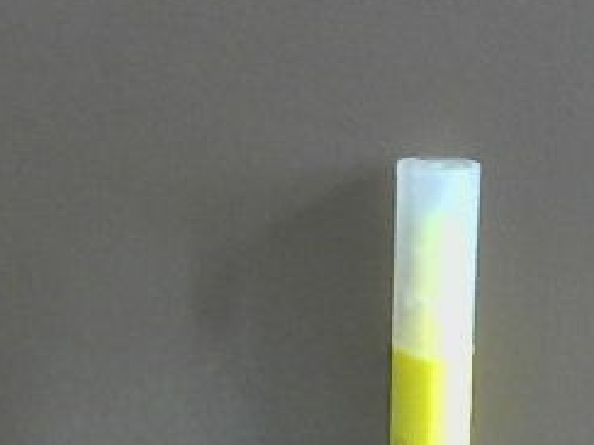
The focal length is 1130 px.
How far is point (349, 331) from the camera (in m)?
0.22
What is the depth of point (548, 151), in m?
0.22
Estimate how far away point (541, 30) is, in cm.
21.3
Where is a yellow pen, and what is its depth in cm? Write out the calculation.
Location: (436, 188)
Endpoints: (390, 440), (468, 442)
Span in the image = √((468 − 390)² + (442 − 440)²) = 78 px
Actual span ≈ 1.5 cm
Depth = focal length × actual span ÷ span in the image = 1130 × 1.5 ÷ 78 = 21.7 cm
